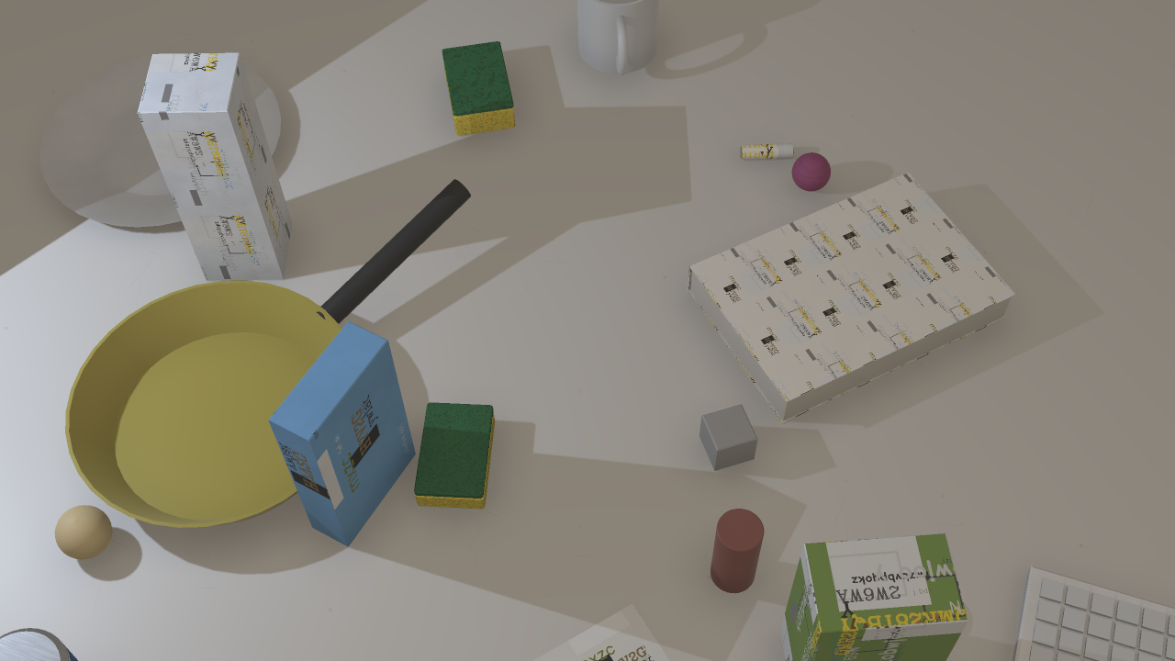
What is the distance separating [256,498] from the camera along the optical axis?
1.09 metres

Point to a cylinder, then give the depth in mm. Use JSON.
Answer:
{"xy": [736, 550], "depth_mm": 978}

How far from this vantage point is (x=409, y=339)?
1.18 metres

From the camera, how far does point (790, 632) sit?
97.4 cm

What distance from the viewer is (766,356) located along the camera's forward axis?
112.4 centimetres

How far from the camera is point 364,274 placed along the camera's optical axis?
1.16m

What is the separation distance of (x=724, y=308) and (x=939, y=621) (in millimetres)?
373

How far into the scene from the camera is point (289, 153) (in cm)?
131.2

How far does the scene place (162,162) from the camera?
1090 millimetres

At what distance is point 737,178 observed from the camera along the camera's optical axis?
128.5 cm

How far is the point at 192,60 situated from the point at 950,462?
0.70 metres

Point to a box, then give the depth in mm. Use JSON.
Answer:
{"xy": [345, 432], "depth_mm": 975}

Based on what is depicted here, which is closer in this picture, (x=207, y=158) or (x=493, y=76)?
(x=207, y=158)

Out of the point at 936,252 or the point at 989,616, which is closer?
the point at 989,616

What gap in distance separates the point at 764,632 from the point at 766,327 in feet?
0.87

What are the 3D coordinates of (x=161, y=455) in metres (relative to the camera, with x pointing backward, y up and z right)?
(-1.113, -0.105, -0.357)

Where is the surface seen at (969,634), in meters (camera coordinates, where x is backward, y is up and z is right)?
(-1.018, -0.233, 0.293)

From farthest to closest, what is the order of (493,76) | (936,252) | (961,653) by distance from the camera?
(493,76)
(936,252)
(961,653)

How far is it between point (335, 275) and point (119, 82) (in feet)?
1.12
